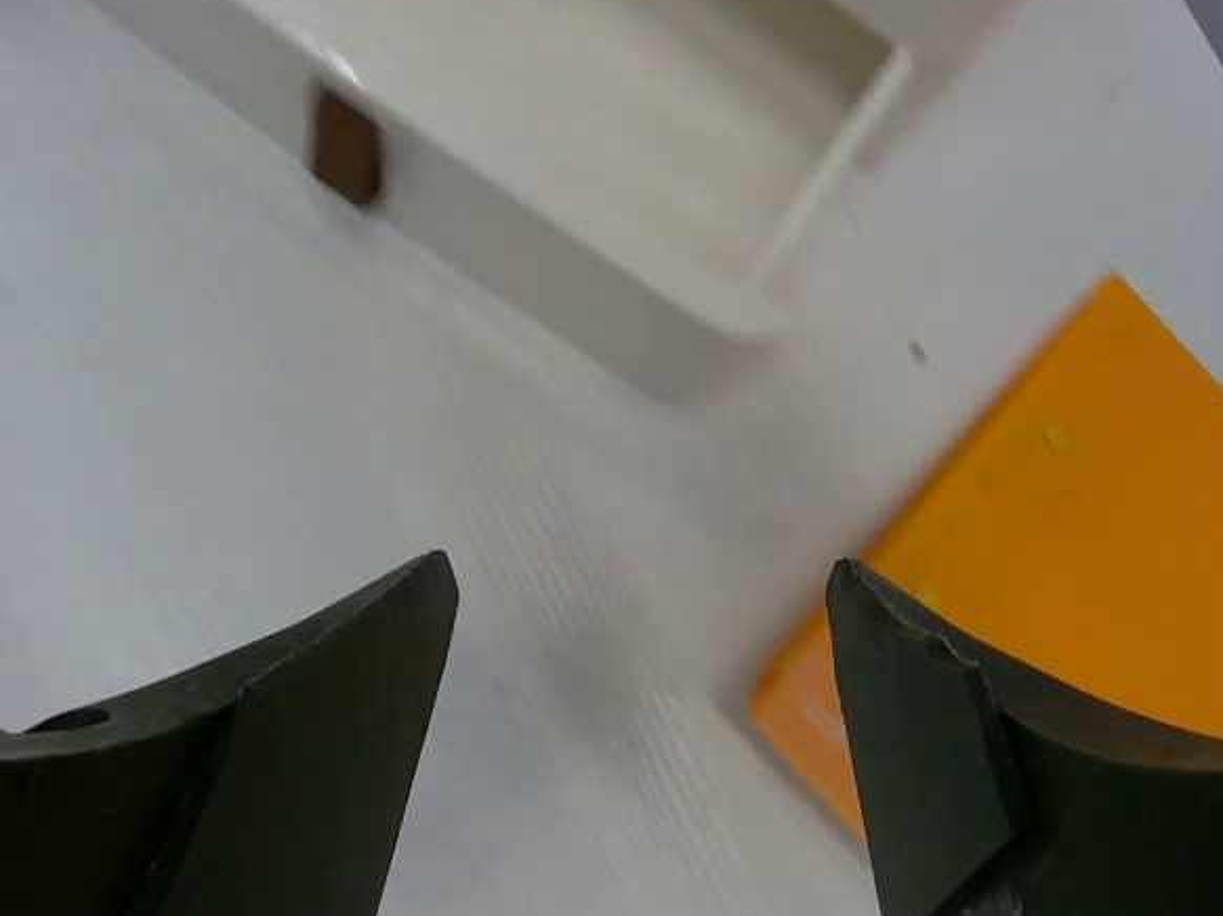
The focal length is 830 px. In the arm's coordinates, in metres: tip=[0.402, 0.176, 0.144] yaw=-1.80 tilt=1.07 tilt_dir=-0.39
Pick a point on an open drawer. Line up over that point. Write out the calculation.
Open drawer: at (568, 95)
Going straight down, the gripper lands at: (544, 595)
Error right in the picture ≈ 0.001 m
Error up in the picture ≈ 0.174 m
Picture right, in the arm's axes = (cos(yaw), sin(yaw)) = (cos(-1.80), sin(-1.80)) = (-0.227, -0.974)
Picture up, in the arm's axes = (-sin(yaw), cos(yaw)) = (0.974, -0.227)
Move = error right * picture right + error up * picture up = 0.001 * (-0.227, -0.974) + 0.174 * (0.974, -0.227) = (0.169, -0.040) m
Target = tip + move = (0.402, 0.176) + (0.169, -0.040) = (0.571, 0.136) m
Distance to move = sqrt(0.169^2 + (-0.040)^2) = 0.174 m
Lined up before moving (within 0.02 m)? 0.174 >= 0.02, so no
